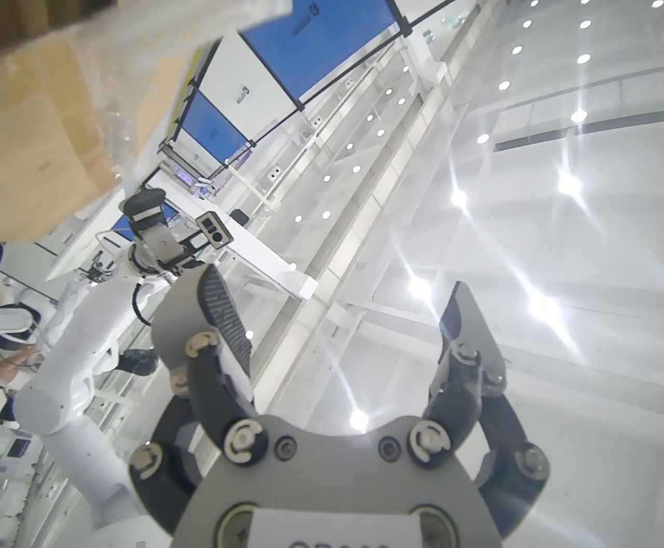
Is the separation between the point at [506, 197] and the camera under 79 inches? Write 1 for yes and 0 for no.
0
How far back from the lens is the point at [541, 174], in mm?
About 4055 millimetres
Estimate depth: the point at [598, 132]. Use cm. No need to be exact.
About 360 centimetres
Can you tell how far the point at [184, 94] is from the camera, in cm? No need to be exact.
About 313 centimetres
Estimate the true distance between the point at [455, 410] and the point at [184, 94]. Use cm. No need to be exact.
About 443 centimetres
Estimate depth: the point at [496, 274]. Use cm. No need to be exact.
About 401 centimetres
